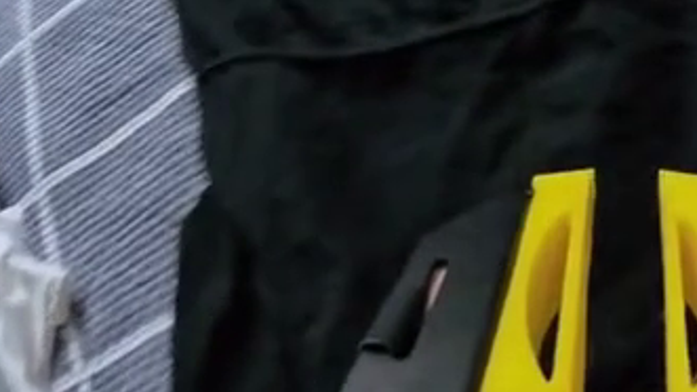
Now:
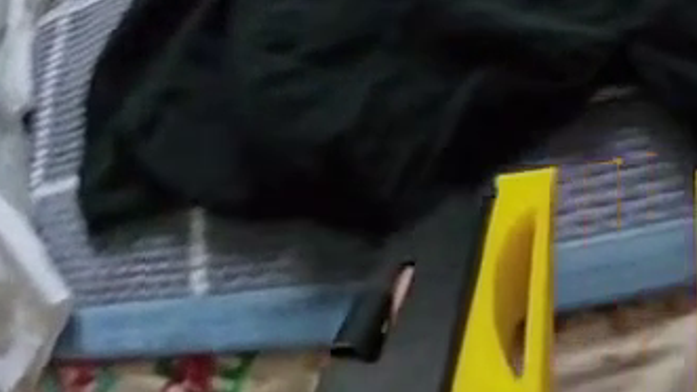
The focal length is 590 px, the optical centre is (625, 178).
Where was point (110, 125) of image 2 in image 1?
out of view
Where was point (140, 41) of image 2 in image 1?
out of view
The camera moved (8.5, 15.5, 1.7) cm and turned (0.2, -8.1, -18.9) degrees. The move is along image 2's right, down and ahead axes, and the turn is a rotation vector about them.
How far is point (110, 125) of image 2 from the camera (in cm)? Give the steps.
In image 1: out of view, so can't triangulate
Depth by eye ≈ 30.5 cm
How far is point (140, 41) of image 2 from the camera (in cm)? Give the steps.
In image 1: out of view, so can't triangulate
Depth by eye ≈ 31.5 cm
